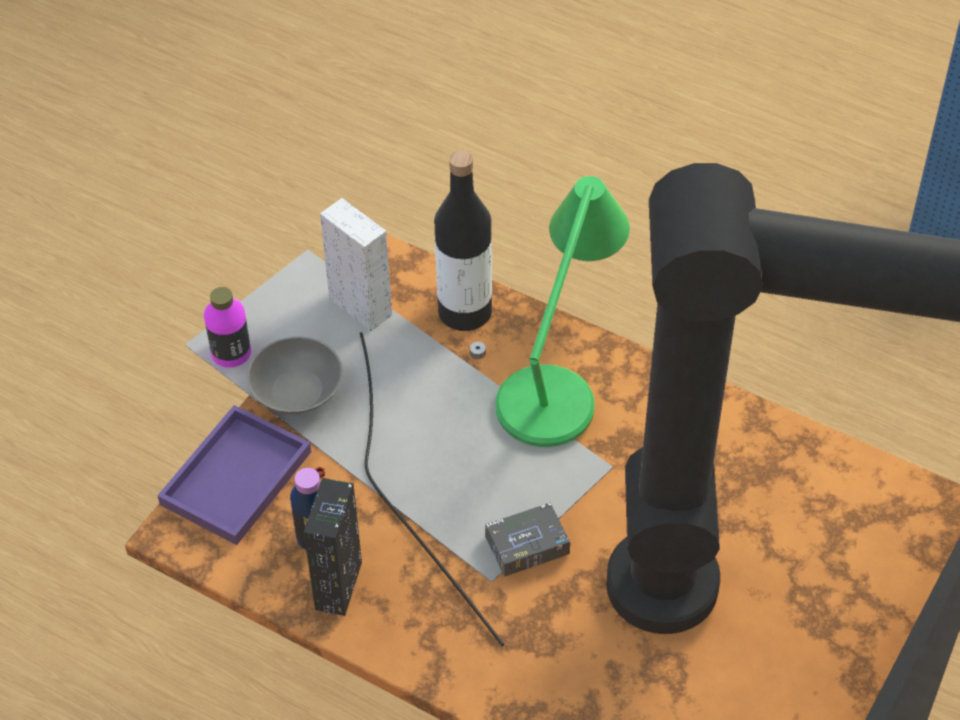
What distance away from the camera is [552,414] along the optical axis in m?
2.56

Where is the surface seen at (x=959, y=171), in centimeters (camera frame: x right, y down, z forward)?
(85.1, -33.5, 342.6)

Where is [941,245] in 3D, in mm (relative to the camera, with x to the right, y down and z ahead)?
(458, -114, 1914)

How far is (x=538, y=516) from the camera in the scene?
244.5 centimetres

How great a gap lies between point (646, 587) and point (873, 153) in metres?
1.82

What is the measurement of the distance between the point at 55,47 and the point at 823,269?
2654 millimetres

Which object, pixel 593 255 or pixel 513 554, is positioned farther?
pixel 593 255

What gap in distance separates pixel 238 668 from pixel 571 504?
940mm

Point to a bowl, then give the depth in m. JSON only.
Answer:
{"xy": [295, 375], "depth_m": 2.624}

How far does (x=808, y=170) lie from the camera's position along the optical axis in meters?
3.90

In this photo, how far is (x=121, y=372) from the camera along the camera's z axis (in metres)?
3.60

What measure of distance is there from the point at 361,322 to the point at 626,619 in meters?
0.59

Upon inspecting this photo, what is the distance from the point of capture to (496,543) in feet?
7.94

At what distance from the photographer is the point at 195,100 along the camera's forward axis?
13.283 ft

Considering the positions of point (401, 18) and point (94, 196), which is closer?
point (94, 196)

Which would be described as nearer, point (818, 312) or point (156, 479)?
point (156, 479)

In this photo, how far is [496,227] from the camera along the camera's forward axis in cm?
381.5

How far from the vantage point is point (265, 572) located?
243.6 centimetres
